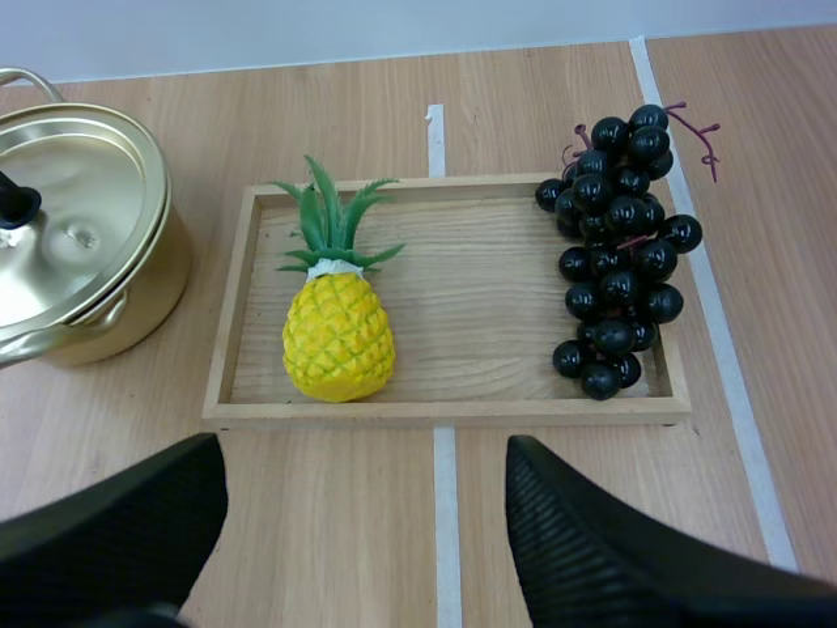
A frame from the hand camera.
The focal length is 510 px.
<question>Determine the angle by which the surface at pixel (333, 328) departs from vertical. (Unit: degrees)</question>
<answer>84°</answer>
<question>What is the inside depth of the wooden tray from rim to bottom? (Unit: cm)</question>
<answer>1.6 cm</answer>
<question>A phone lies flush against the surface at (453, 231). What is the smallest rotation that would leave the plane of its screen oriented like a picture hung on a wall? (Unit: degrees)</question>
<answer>89°</answer>
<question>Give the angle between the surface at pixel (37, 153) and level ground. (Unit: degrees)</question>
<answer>7°</answer>
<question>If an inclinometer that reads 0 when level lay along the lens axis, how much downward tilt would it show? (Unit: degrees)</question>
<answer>65°</answer>
